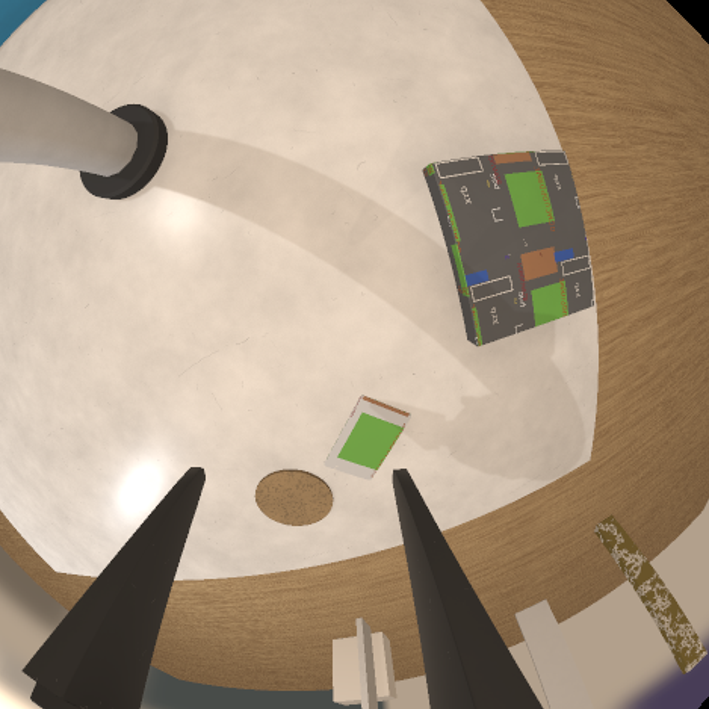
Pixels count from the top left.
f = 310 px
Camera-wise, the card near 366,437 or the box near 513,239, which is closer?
box

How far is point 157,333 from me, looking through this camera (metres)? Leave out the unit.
0.241

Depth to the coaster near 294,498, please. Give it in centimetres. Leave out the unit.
30.4

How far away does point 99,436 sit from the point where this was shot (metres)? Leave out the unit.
0.267

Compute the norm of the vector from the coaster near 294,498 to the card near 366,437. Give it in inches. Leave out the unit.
4.2

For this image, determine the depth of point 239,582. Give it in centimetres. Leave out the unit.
134.8

